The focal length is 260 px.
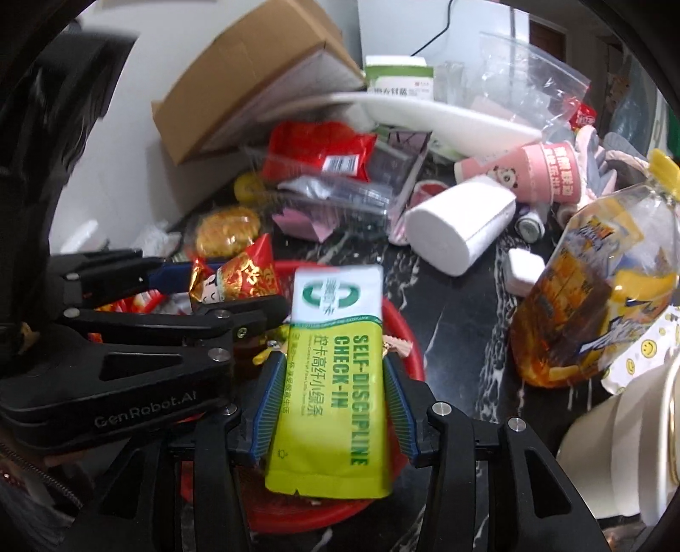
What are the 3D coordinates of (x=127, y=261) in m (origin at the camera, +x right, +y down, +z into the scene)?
(-0.112, -0.015, 0.108)

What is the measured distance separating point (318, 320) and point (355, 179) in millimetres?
205

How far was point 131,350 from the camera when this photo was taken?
57 mm

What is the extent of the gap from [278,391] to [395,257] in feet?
0.676

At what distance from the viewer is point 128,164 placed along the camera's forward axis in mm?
261

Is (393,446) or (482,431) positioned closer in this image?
(482,431)

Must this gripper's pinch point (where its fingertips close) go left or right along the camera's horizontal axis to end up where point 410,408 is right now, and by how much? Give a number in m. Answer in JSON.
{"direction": "right", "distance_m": 0.024}

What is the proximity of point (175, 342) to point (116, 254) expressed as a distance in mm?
92

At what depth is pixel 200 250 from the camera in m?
0.281

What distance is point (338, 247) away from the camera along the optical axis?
0.940 ft

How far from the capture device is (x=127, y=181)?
0.891 ft

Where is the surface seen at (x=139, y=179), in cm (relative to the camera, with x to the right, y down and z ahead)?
(-29.8, -16.8, 29.0)

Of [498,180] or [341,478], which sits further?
[498,180]

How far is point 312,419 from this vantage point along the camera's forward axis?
0.317ft

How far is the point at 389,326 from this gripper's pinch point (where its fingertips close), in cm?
4.3

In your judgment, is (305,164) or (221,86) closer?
(221,86)

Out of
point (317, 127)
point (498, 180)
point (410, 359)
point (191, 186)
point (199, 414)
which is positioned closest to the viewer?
point (199, 414)

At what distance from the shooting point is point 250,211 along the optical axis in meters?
0.314

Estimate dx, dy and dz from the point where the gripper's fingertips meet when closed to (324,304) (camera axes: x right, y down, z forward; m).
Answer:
(-0.007, -0.029, 0.003)

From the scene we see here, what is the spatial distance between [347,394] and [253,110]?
0.304 m

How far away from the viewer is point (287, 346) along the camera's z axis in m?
0.123

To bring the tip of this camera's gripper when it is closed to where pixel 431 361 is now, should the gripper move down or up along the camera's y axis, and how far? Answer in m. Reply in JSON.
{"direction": "down", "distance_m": 0.020}

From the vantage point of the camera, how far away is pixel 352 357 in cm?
11.5

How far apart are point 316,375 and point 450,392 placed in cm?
12.2

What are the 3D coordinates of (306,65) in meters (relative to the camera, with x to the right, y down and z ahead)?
(-0.028, -0.226, 0.190)

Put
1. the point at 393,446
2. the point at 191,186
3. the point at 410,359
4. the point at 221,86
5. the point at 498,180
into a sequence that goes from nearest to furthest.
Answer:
1. the point at 393,446
2. the point at 410,359
3. the point at 221,86
4. the point at 498,180
5. the point at 191,186

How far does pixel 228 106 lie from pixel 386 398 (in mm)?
289
